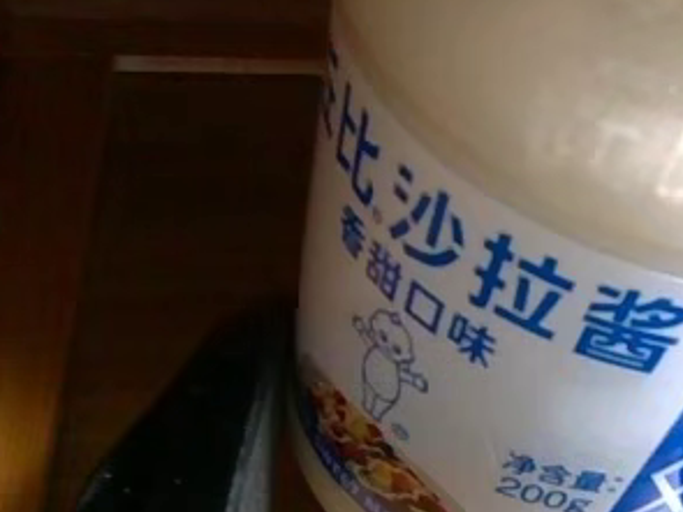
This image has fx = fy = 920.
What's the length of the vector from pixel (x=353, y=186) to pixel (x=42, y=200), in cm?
approximately 10.6cm

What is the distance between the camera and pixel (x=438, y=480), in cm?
approximately 8.4cm

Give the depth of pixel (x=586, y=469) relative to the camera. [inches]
approximately 3.0in

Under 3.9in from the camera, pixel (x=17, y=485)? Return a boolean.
false

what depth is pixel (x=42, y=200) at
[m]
approximately 0.165m

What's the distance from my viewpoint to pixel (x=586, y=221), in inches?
approximately 2.3in

